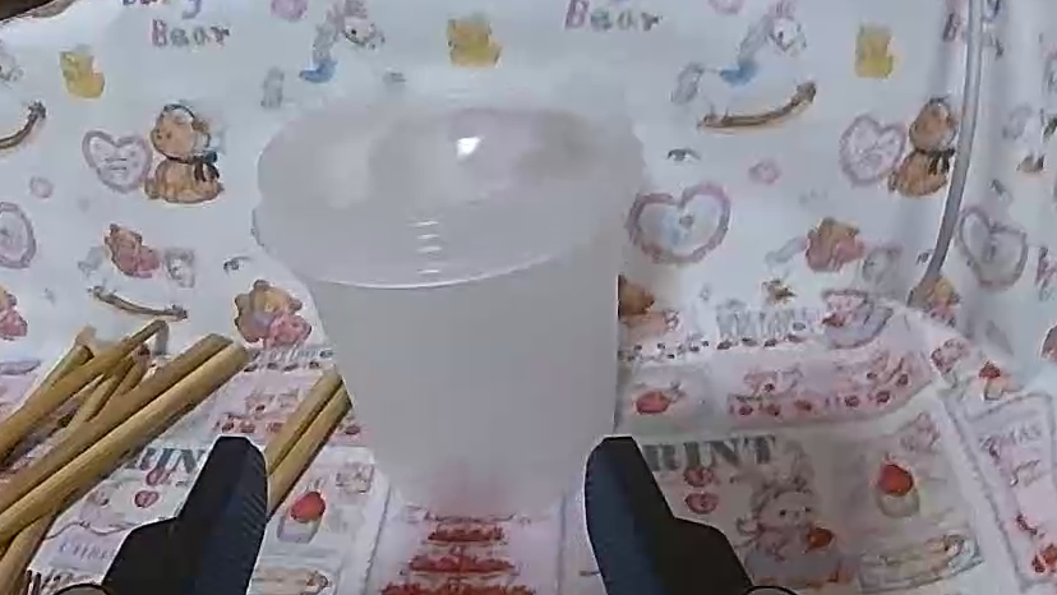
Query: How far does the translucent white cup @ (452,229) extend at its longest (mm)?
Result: 127
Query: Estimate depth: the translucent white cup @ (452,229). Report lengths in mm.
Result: 162
